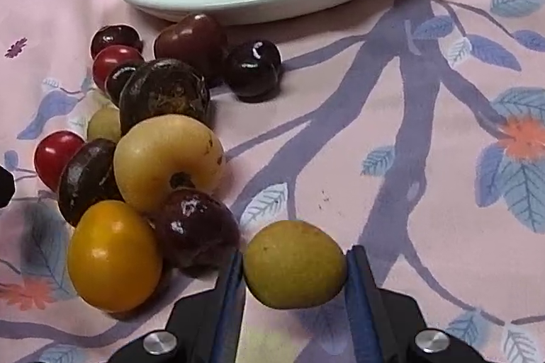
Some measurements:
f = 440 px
| the small yellow fruit near (295, 265) span across | 27 mm |
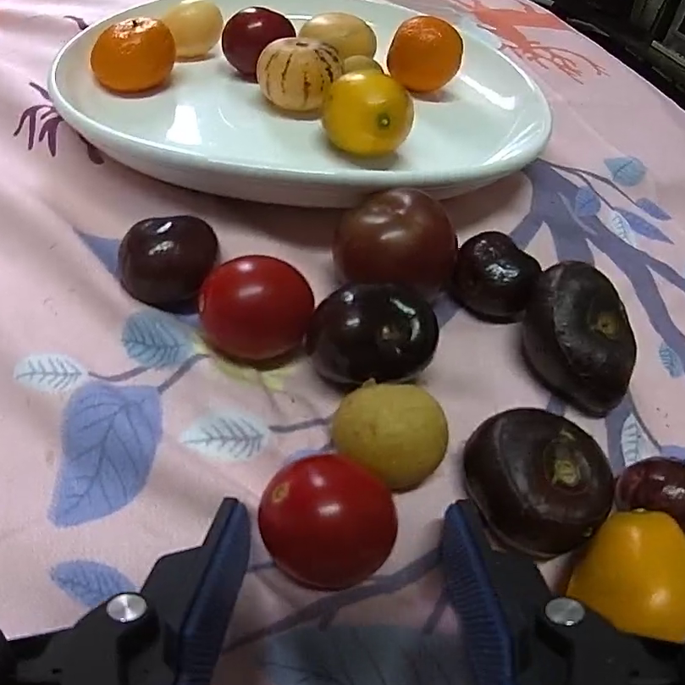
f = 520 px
| the red tomato near (328, 521) span across | 30 mm |
